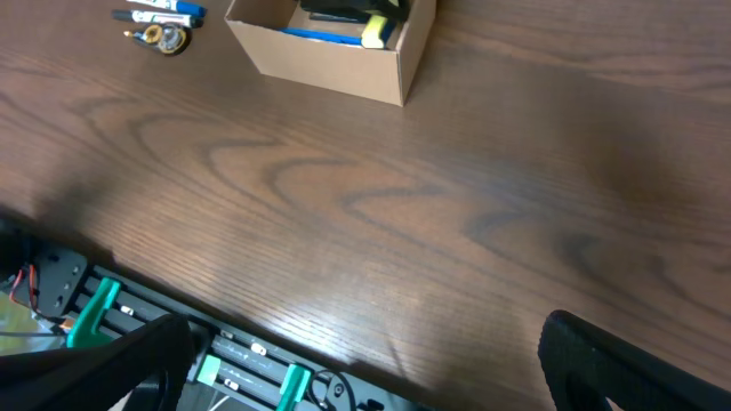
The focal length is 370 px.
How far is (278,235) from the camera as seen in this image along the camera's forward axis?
0.412 metres

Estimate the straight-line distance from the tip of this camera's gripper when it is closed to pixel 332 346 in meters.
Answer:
0.299

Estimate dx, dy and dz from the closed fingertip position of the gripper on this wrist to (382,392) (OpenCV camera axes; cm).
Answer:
(1.8, 13.5, 23.7)

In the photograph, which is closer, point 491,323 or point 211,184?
point 491,323

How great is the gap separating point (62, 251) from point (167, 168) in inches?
5.60

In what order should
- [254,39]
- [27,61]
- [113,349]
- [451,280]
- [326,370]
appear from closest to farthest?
1. [113,349]
2. [326,370]
3. [451,280]
4. [254,39]
5. [27,61]

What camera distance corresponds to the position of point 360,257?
392mm

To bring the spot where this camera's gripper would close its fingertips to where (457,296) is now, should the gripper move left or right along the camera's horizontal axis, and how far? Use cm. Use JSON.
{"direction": "right", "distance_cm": 9.5}

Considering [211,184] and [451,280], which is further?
[211,184]

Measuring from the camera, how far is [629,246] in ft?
1.176

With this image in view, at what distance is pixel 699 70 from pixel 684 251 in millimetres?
204

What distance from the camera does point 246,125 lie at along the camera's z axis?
18.04 inches

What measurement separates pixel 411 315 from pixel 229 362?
0.188 metres

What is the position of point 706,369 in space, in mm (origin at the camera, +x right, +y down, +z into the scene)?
(301, 145, 322)

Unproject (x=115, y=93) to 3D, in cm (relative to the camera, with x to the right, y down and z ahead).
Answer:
(-33.7, -15.2, 50.2)

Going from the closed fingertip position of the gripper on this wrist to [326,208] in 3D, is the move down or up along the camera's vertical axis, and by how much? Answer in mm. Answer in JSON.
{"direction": "up", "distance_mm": 30}

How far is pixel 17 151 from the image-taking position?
49.9 cm

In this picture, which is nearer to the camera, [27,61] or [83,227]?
[83,227]

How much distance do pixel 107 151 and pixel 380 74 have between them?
36.8cm

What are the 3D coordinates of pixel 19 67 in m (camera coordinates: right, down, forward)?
(-0.503, -0.200, 0.541)

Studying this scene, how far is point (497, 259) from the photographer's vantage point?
0.372 m

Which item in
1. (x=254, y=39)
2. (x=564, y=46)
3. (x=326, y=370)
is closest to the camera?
(x=326, y=370)

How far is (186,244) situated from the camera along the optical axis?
425 mm

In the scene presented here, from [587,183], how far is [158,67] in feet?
1.813

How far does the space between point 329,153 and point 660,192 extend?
0.347 meters

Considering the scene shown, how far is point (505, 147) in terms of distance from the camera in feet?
1.325

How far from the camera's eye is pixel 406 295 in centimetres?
37.5
